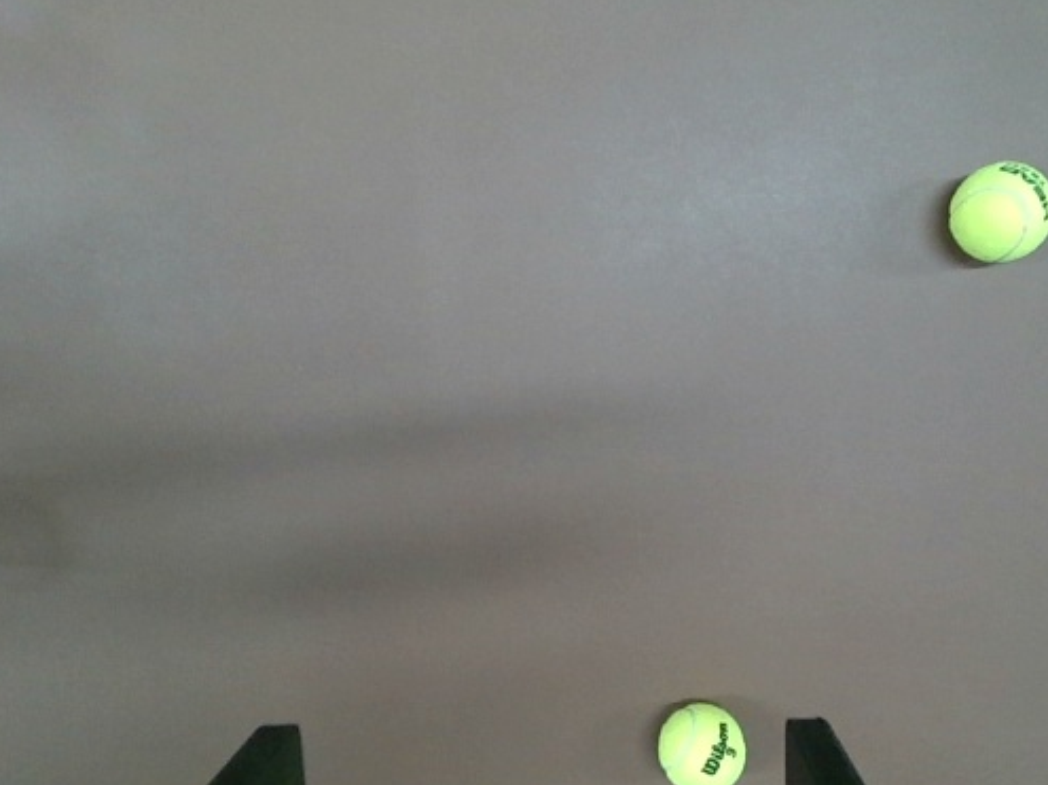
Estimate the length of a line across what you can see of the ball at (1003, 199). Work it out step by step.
Actual size ≈ 6.5 cm
Edge pixels: (1003, 161), (1003, 261)
Size in pixels = 261 − 161 = 100 px
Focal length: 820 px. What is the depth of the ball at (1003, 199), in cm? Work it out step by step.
Depth = focal length × actual size / size in pixels = 820 × 6.5 / 100 = 53.3 cm
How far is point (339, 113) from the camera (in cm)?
59.6
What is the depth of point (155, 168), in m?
0.609
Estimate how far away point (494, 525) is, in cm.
65.1
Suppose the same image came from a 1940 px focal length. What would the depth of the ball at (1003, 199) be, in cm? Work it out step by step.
Depth = focal length × actual size / size in pixels = 1940 × 6.5 / 100 = 126.1 cm
